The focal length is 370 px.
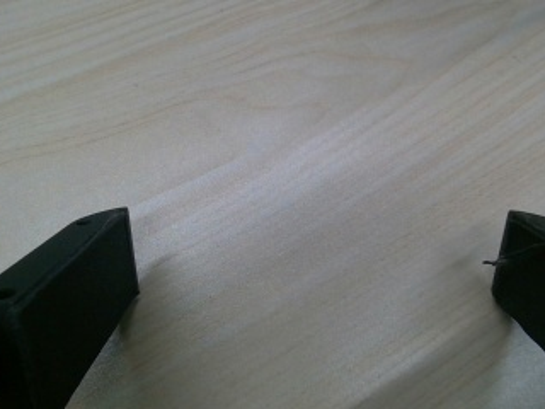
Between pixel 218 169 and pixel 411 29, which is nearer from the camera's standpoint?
pixel 218 169

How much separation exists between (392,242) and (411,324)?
0.90 inches

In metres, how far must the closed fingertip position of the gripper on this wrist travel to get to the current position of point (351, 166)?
0.024

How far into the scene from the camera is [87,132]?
125 millimetres

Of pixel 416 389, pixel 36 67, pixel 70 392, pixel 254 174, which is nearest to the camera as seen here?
pixel 70 392

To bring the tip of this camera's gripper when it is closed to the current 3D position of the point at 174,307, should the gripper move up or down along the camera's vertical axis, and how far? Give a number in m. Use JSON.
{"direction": "down", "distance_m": 0.020}

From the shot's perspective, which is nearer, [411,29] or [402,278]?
[402,278]

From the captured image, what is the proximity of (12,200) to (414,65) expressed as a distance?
0.467 feet

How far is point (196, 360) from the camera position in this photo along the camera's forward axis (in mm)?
95

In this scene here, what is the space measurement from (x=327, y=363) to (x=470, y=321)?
40mm

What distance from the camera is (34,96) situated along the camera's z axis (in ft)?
0.431

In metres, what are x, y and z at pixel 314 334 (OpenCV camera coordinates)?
(0.011, 0.034, 0.097)

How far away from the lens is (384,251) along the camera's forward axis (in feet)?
0.346

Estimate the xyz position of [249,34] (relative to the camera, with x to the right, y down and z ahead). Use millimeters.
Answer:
(-9, -65, 142)

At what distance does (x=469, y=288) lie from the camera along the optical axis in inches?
3.95

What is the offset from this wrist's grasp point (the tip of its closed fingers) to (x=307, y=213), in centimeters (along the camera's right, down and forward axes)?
(-0.2, -0.5, -0.2)

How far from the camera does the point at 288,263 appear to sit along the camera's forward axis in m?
0.105

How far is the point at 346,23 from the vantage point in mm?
144

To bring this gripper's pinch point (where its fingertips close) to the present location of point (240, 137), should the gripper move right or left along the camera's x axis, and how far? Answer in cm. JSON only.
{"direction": "left", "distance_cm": 2.3}

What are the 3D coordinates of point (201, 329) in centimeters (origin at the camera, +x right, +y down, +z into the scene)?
(-1.9, 3.3, 9.8)

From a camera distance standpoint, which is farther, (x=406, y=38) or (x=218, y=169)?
(x=406, y=38)

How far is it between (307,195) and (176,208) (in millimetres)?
40

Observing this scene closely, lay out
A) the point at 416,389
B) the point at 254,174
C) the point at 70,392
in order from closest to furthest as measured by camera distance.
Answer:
the point at 70,392 < the point at 416,389 < the point at 254,174

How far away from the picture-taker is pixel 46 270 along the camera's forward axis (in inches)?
2.51

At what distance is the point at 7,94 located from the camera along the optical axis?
0.432 feet

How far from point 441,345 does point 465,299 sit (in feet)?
0.048

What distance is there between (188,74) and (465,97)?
0.325ft
